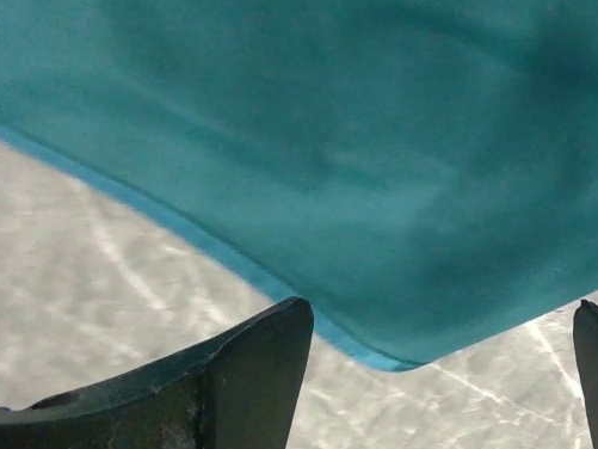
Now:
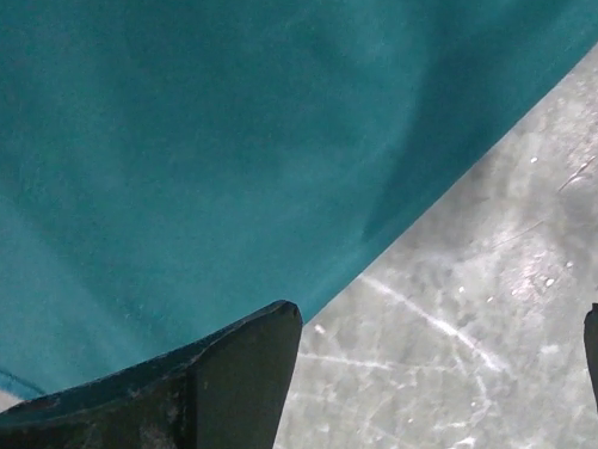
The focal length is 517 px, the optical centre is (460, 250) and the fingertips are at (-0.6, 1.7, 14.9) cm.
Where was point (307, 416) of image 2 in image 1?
[400, 414]
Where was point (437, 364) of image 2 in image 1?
[547, 416]
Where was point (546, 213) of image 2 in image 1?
out of view
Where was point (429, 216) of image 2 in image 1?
out of view
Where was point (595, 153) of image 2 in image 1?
out of view
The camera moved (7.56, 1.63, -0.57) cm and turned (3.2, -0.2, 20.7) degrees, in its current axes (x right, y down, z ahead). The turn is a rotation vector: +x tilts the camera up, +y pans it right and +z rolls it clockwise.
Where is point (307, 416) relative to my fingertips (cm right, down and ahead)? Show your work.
In image 1: (400, 414)
Lens distortion: small
Corrected for the turn = (400, 414) rotated by (-3.2, 0.2, -20.7) degrees = (469, 456)
Shift in x = 469 - 307 = 162 px
Pixels from centre = 469 - 460 = 9 px
Depth = (focal length * move right - pixels from centre * move ahead) / shift = (517 * 7.56 - 9 * (-0.57)) / 162 = (3908.52 - (-5.13)) / 162 = 3913.65 / 162 = 24.2 cm
Right of the camera = (x - centre x) * depth / focal length = (307 - 460) * 24.2 / 517 = -7.2 cm
Down from the camera = (y - centre y) * depth / focal length = (416 - 250) * 24.2 / 517 = 7.8 cm
From the fingertips = (right, down, depth) - fingertips = (-7.2, 7.8, 24.2) - (-0.6, 1.7, 14.9) = (-6.6, 6.1, 9.3) cm
Would closing now pinch that exact spot? no
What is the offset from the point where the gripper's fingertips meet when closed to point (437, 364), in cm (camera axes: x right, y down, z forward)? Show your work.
In image 1: (547, 416)
Lens distortion: small
Corrected for the turn = (547, 416) rotated by (-3.2, 0.2, -20.7) degrees = (610, 405)
Shift in x = 610 - 437 = 173 px
Pixels from centre = 610 - 460 = 150 px
Depth = (focal length * move right - pixels from centre * move ahead) / shift = (517 * 7.56 - 150 * (-0.57)) / 173 = (3908.52 - (-85.5)) / 173 = 3994.02 / 173 = 23.1 cm
Right of the camera = (x - centre x) * depth / focal length = (437 - 460) * 23.1 / 517 = -1.0 cm
Down from the camera = (y - centre y) * depth / focal length = (364 - 250) * 23.1 / 517 = 5.1 cm
From the fingertips = (right, down, depth) - fingertips = (-1.0, 5.1, 23.1) - (-0.6, 1.7, 14.9) = (-0.4, 3.4, 8.2) cm
Would closing now pinch that exact spot? no
